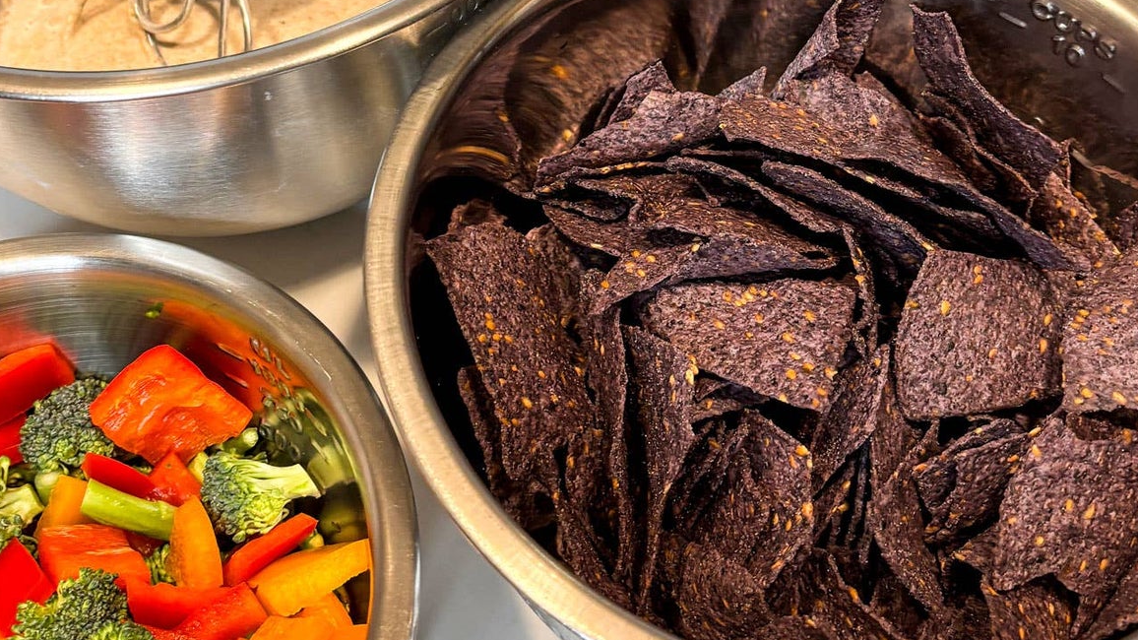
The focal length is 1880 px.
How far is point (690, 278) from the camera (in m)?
0.47
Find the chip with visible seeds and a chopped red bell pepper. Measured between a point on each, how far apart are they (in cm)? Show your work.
Chip with visible seeds: at (761, 333), depth ≈ 45.0 cm
Chopped red bell pepper: at (166, 407), depth ≈ 48.3 cm
Difference in the image plane ≈ 15.0 cm
Depth difference = 48.3 − 45.0 = 3.3 cm
Straight-line distance = √(difference in the image plane² + depth difference²) = √(15.0² + 3.3²) = 15.4 cm
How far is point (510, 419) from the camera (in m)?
0.44
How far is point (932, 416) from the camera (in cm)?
44.9
